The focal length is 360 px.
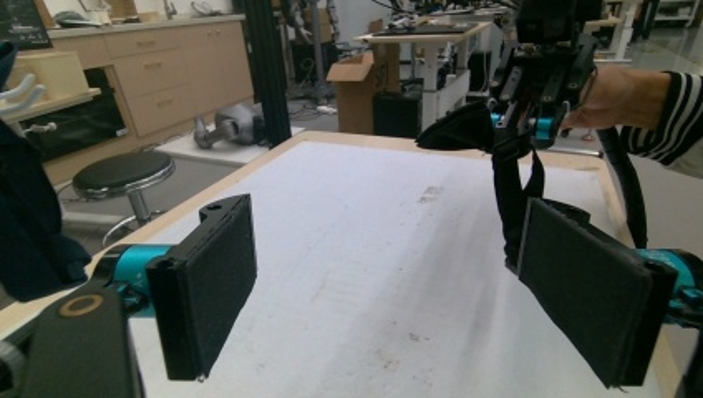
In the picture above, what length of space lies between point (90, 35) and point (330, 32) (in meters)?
2.183

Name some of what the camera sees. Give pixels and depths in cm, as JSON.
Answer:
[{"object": "strap", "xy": [508, 178], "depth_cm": 26.2}]

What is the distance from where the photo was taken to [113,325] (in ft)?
0.176

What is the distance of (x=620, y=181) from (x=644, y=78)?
0.316 feet

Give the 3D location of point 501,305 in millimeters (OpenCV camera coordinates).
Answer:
(130, 94, 308)

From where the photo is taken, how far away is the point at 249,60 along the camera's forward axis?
3.481m

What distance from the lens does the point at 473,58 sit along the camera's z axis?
310.1cm

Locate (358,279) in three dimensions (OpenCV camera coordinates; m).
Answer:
(0.008, 0.080, 0.350)

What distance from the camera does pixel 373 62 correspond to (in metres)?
2.257

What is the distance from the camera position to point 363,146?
2.307 ft

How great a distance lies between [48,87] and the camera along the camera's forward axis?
1.245m

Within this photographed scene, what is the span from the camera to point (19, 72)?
3.897 ft

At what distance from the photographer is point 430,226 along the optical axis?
42.2 centimetres

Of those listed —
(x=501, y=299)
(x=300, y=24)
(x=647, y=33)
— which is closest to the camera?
(x=501, y=299)

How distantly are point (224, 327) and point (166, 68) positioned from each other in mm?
3144

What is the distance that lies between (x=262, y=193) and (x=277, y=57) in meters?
1.042

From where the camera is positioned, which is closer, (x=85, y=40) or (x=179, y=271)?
(x=179, y=271)

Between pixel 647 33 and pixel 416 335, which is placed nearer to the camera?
pixel 416 335
